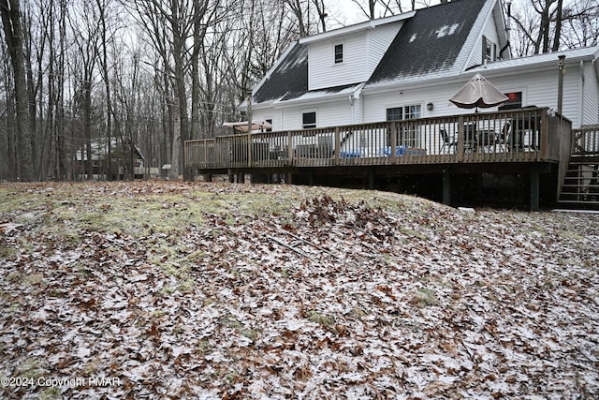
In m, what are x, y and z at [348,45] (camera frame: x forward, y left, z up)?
(18.05, -2.15, 6.74)

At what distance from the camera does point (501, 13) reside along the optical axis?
57.3ft

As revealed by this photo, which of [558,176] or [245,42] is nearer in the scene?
[558,176]

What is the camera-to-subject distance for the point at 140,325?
136 inches

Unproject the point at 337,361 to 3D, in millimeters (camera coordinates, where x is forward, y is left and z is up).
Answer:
(3350, -307, -1304)

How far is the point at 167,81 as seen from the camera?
2703cm

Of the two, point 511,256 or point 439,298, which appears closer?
point 439,298

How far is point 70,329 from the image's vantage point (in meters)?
3.30

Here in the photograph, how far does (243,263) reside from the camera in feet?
15.7

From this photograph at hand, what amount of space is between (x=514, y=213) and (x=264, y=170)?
24.5 feet

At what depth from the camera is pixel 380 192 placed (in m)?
9.67

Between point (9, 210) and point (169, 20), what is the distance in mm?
14021

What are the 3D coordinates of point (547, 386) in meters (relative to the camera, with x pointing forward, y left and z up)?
(3.16, -1.89, -1.42)

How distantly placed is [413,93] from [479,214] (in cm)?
815

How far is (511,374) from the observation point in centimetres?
332

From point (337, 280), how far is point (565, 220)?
6.98 m

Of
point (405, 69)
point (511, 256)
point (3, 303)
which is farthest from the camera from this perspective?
point (405, 69)

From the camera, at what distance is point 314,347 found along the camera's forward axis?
350cm

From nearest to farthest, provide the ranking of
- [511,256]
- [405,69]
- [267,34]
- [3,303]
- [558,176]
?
1. [3,303]
2. [511,256]
3. [558,176]
4. [405,69]
5. [267,34]

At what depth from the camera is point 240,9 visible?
20.2 m

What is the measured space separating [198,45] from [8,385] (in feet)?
58.6

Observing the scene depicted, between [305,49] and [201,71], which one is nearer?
[305,49]

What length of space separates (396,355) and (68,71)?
27898 mm
